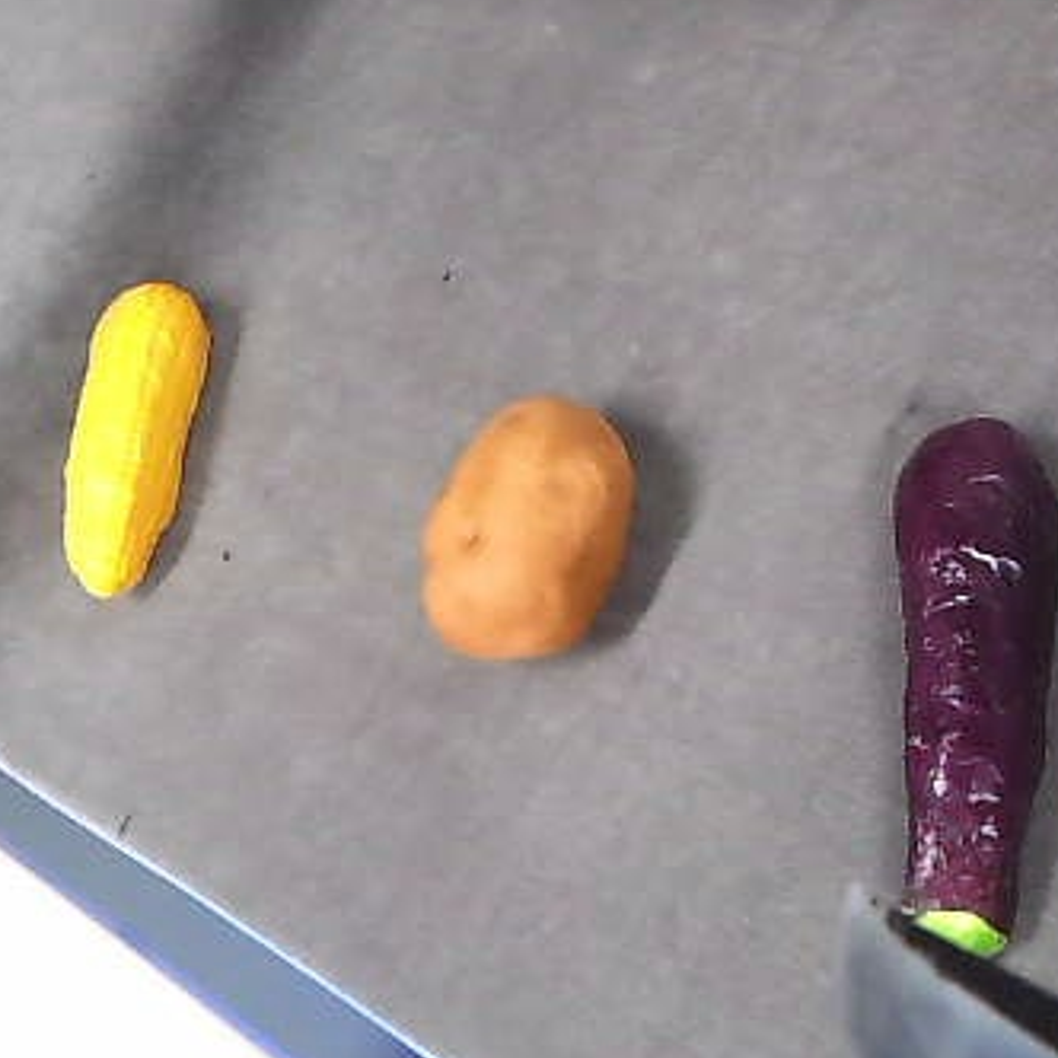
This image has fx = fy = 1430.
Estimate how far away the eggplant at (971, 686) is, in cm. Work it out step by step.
Actual size ≈ 3.7 cm
Endpoints: (907, 688), (1050, 684)
Apparent size = √((1050 − 907)² + (688 − 684)²) = 143 px
Depth = focal length × actual size / apparent size = 1430 × 3.7 / 143 = 37.0 cm
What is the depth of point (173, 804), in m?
0.54
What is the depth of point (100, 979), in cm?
53.1
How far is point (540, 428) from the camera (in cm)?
46.2
